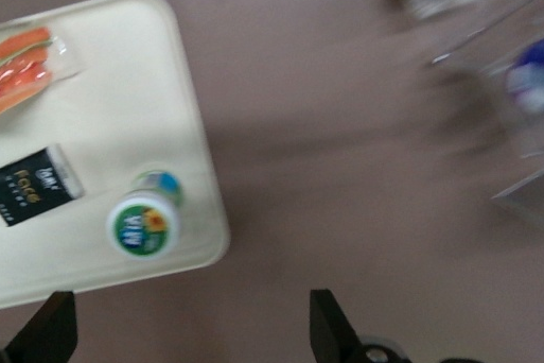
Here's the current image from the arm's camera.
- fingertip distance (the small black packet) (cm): 26
